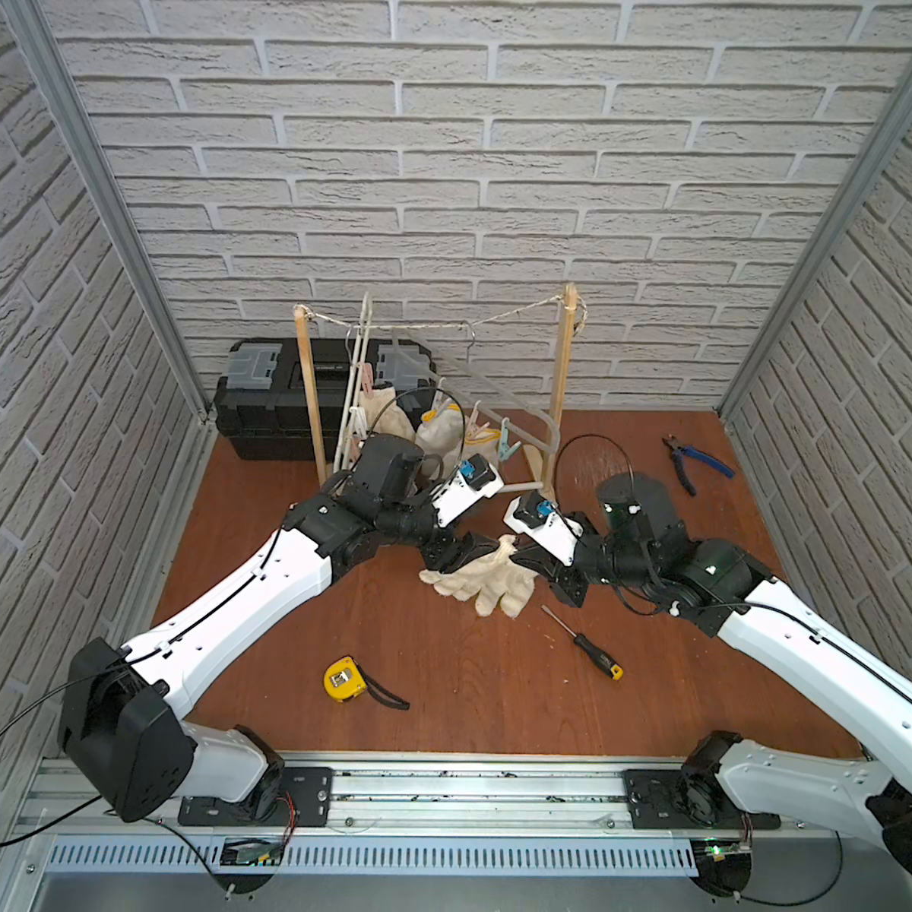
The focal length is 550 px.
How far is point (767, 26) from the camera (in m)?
0.730
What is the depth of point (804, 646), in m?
0.463
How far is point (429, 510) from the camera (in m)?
0.660
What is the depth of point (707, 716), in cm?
83.2
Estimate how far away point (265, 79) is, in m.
0.780
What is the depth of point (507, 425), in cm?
83.1
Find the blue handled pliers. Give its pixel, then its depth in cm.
(679, 451), 114.7 cm
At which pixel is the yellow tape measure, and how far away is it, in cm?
(344, 678), 83.2 cm
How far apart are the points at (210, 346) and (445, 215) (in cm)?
56.2
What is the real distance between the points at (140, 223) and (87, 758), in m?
0.859
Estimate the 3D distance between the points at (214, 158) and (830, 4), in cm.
87.8
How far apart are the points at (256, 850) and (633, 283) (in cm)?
109.2
